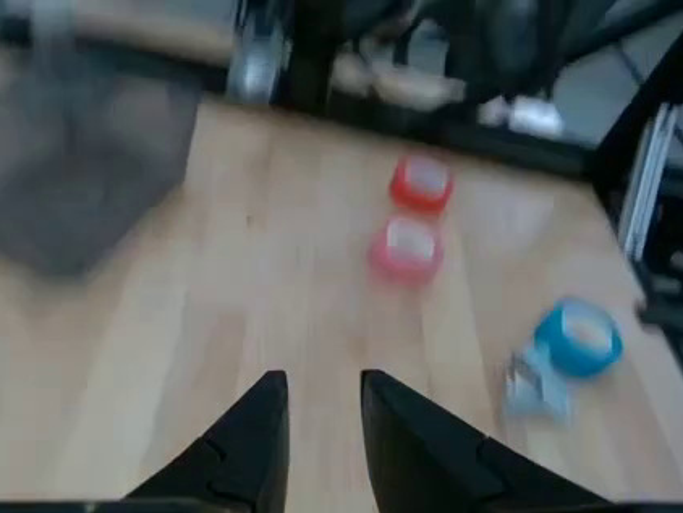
- in-plane offset from the gripper axis to the grey bin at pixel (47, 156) (cm; use signs: + is right and up): -21.2, 1.4
- side offset from the jaws to the blue tape roll (cm; positive means right): 22.9
- TCP to the grey bin along tool axis (cm): 38.2
